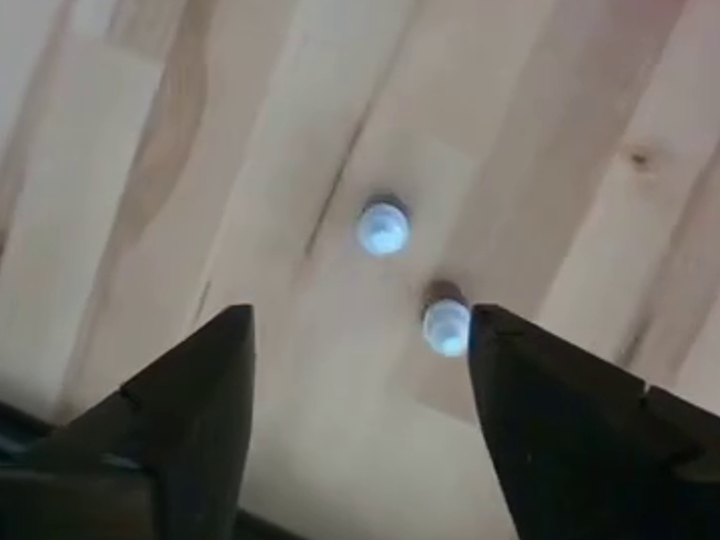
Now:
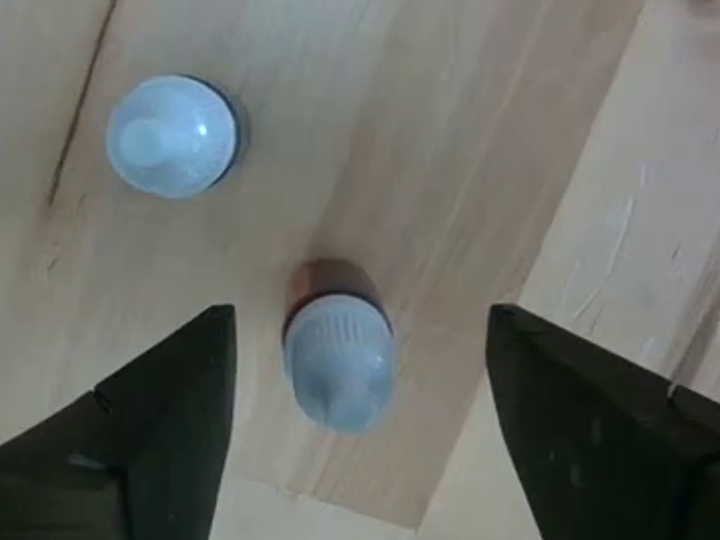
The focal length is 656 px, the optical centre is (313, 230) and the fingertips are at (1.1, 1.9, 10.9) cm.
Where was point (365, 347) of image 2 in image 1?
[460, 325]
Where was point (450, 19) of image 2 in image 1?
[508, 171]
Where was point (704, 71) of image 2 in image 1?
[641, 199]
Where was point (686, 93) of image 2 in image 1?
[631, 209]
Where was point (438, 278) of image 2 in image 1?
[497, 295]
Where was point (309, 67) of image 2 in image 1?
[438, 194]
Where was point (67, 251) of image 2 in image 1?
[314, 273]
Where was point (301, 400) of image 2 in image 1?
[432, 347]
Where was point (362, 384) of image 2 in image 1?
[458, 339]
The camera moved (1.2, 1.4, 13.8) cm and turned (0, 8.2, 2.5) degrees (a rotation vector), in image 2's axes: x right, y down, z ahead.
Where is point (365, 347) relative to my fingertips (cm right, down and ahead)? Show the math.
In image 1: (460, 325)
Lens distortion: small, but the shift is too small to rely on once the turn is undone
Estimated depth: about 9.6 cm
Right of the camera = (x - centre x) * depth / focal length = (365 - 313) * 9.6 / 656 = 0.8 cm
Down from the camera = (y - centre y) * depth / focal length = (347 - 230) * 9.6 / 656 = 1.7 cm
From the fingertips = (right, down, depth) - fingertips = (0.8, 1.7, 9.6) - (1.1, 1.9, 10.9) = (-0.3, -0.2, -1.3) cm
Between the fingers? yes
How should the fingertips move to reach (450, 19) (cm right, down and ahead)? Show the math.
In image 1: (508, 171)
Lens distortion: small
With the camera's turn undone = (508, 171) rotated by (0, -8.2, -2.5) degrees = (407, 167)
Parallax in y = 167 - 19 = 148 px
Pixels from centre = 167 - 230 = -63 px
Depth = (focal length * move down - pixels from centre * move ahead) / parallax = (656 * 1.4 - (-63) * 13.8) / 148 = (918.4 - (-869.4)) / 148 = 1787.8 / 148 = 12.1 cm
Right of the camera = (x - centre x) * depth / focal length = (450 - 313) * 12.1 / 656 = 2.5 cm
Down from the camera = (y - centre y) * depth / focal length = (19 - 230) * 12.1 / 656 = -3.9 cm
From the fingertips = (right, down, depth) - fingertips = (2.5, -3.9, 12.1) - (1.1, 1.9, 10.9) = (1.4, -5.8, 1.2) cm
Between the fingers? no
